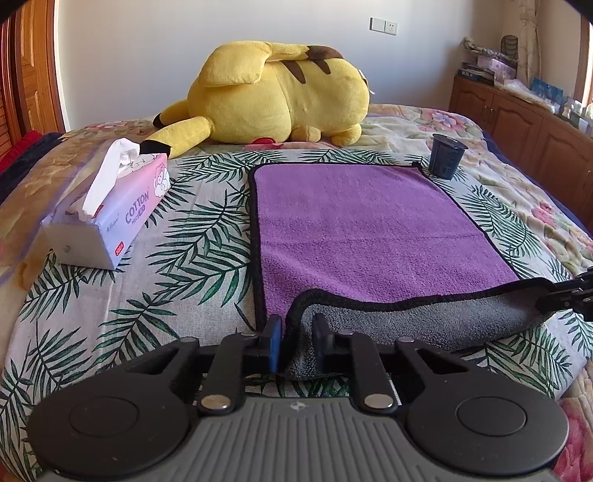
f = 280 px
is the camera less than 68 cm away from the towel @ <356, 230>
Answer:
yep
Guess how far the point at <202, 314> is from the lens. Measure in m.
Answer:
0.191 m
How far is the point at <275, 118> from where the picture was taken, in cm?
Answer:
48.3 cm
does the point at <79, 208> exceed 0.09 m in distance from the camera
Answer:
yep
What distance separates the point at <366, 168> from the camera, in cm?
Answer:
40.3 cm
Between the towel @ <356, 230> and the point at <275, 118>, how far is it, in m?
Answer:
0.332 m
